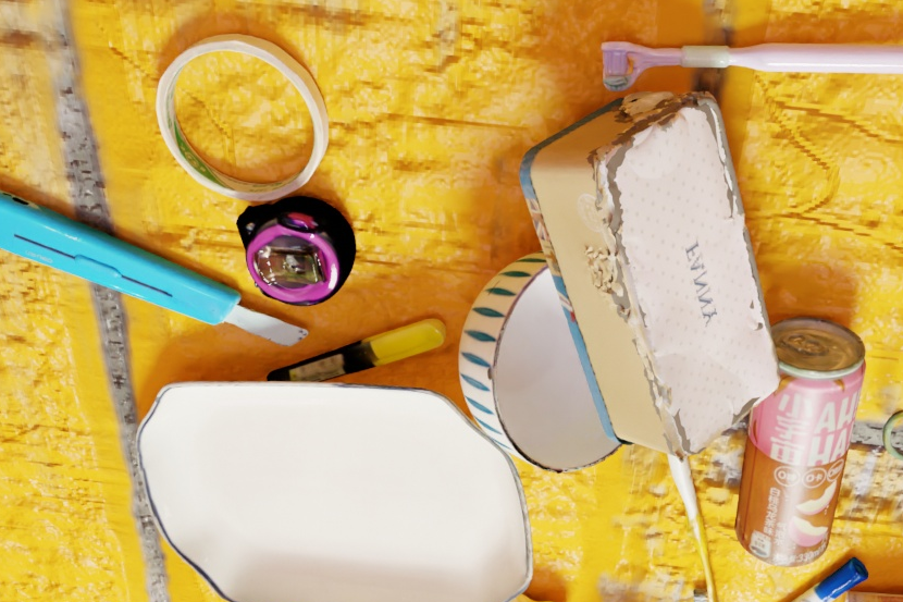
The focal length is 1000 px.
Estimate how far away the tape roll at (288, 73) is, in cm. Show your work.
Edge pixels: (156, 118), (328, 118)
Actual size parallel to the image plane ≈ 8.8 cm
Size in pixels = 328 - 156 = 172 px
Depth = focal length × actual size / size in pixels = 1000 × 8.8 / 172 = 51.2 cm
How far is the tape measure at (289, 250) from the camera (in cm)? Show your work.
Edge pixels: (240, 238), (355, 238)
Actual size parallel to the image plane ≈ 6.2 cm
Size in pixels = 355 - 240 = 115 px
Depth = focal length × actual size / size in pixels = 1000 × 6.2 / 115 = 53.9 cm
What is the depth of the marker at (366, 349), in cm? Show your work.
Edge pixels: (269, 380), (443, 324)
Actual size parallel to the image plane ≈ 10.8 cm
Size in pixels = √((443 - 269)² + (380 - 324)²) = 183 px
Depth = focal length × actual size / size in pixels = 1000 × 10.8 / 183 = 59.0 cm
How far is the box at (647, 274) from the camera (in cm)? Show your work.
Edge pixels: (600, 108), (710, 443)
Actual size parallel to the image plane ≈ 17.4 cm
Size in pixels = √((710 - 600)² + (443 - 108)²) = 353 px
Depth = focal length × actual size / size in pixels = 1000 × 17.4 / 353 = 49.3 cm
